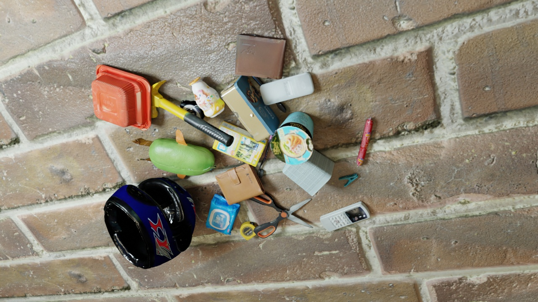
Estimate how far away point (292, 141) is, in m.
0.943
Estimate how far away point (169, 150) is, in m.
1.103
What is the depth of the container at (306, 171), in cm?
106.3
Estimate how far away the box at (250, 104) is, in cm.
100.9
